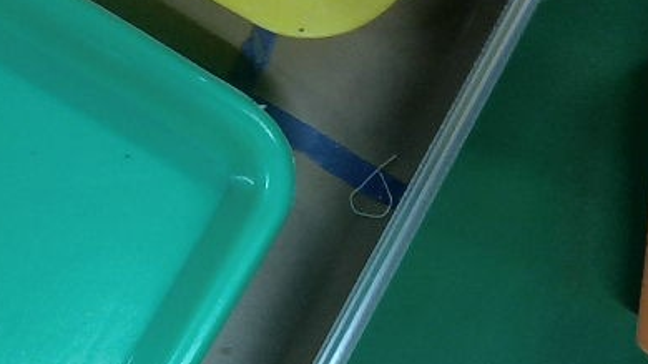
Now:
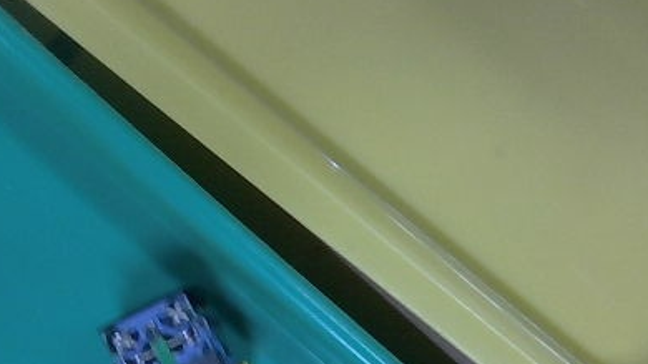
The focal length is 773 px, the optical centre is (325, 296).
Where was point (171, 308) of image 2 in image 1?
out of view
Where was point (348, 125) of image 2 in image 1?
out of view
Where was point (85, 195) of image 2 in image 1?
out of view
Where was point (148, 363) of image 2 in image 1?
out of view
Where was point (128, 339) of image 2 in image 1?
out of view
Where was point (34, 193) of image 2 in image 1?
out of view
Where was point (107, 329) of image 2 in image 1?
out of view
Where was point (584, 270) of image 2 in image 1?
out of view
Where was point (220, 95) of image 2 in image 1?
out of view
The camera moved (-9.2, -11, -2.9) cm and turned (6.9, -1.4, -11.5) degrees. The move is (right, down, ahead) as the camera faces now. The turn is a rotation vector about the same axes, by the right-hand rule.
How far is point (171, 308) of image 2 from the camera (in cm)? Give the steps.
Same point in image 1: out of view, so can't triangulate
Estimated depth ~ 26.3 cm
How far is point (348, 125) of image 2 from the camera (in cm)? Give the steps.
Same point in image 1: out of view, so can't triangulate
Estimated depth ~ 28.3 cm
